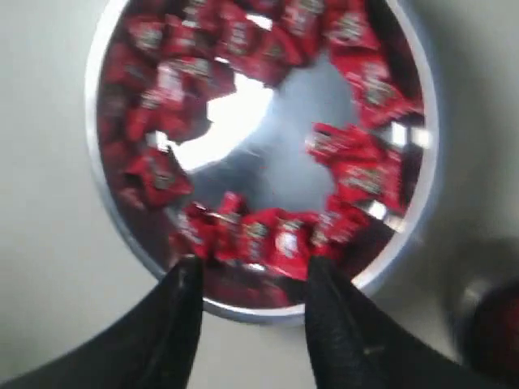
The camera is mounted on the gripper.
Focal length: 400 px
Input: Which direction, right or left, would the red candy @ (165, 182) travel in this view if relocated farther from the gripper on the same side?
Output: left
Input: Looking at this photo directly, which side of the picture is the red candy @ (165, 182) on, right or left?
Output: left
